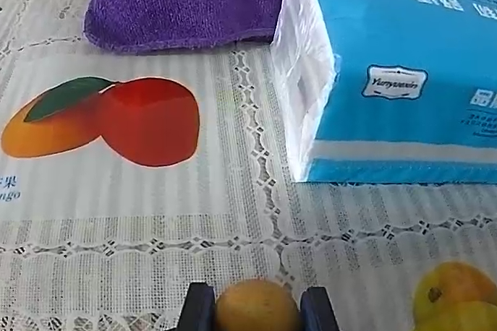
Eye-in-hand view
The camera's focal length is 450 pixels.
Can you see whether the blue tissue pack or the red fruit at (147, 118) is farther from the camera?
The red fruit.

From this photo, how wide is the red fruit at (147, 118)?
4.1 cm.

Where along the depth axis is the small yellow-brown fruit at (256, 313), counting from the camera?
10.7 cm.

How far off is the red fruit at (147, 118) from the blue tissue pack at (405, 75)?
10.2 cm.

